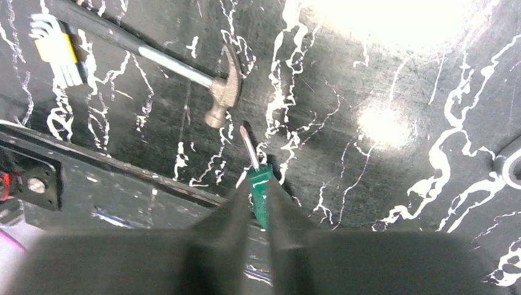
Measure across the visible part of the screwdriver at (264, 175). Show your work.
Physical size ≈ 2.2 cm
Edge pixels: (249, 178), (273, 174)
Apparent size = √((273 - 249)² + (178 - 174)²) = 24 px
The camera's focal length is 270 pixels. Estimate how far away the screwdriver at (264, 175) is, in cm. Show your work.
Depth = focal length × physical size / apparent size = 270 × 2.2 / 24 = 24.8 cm
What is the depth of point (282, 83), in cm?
21.1
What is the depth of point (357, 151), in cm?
22.2
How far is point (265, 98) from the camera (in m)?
0.219
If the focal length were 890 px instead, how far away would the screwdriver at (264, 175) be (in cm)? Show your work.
Depth = focal length × physical size / apparent size = 890 × 2.2 / 24 = 81.6 cm
